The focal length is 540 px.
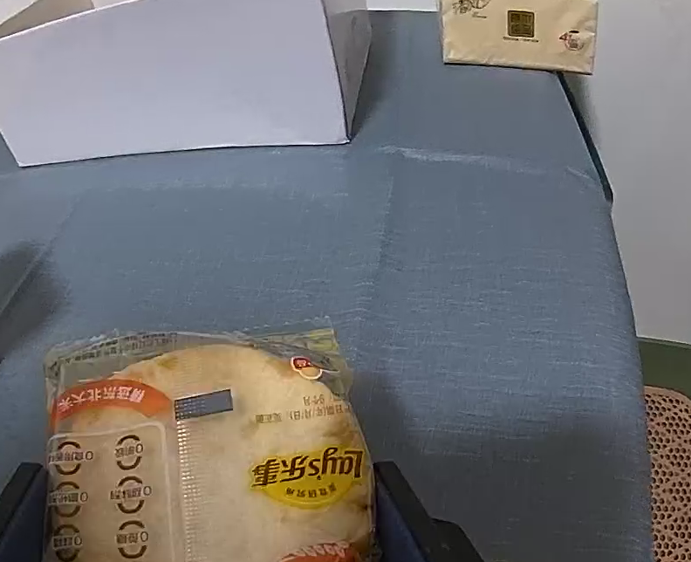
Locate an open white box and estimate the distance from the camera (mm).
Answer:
(178, 78), 323 mm

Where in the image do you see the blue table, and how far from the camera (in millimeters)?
[475, 288], 253 millimeters

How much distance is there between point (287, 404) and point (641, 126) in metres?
0.63

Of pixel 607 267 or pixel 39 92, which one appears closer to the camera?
pixel 607 267

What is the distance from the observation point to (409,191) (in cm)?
30.7

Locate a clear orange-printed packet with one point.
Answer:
(208,506)

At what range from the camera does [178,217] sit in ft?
1.01

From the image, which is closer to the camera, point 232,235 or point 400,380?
point 400,380

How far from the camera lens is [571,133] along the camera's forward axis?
34.8 centimetres

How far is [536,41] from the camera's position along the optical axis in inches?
15.60

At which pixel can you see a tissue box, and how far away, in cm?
[518, 13], 38.2 cm

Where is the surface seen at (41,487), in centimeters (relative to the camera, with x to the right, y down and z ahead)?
(-6.1, 4.2, 9.1)

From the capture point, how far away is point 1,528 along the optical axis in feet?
0.23

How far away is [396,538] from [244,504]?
3.1 cm

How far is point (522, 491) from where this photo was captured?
0.18 meters

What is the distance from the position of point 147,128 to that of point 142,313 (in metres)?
0.17

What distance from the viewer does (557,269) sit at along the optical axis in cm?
25.9

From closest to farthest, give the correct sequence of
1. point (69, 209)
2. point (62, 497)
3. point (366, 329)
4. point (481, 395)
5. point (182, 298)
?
point (62, 497) < point (481, 395) < point (366, 329) < point (182, 298) < point (69, 209)

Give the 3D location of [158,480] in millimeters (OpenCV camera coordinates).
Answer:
(-37, 41, 100)

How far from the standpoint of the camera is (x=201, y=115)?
34.3 centimetres

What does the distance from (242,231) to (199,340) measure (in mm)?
173
